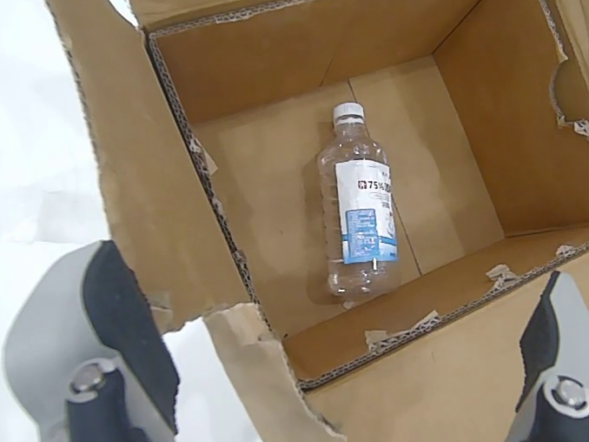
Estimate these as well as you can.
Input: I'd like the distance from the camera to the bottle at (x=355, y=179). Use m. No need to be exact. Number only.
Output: 0.37
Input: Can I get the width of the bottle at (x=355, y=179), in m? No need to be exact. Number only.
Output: 0.06
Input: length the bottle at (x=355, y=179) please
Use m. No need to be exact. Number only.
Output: 0.19
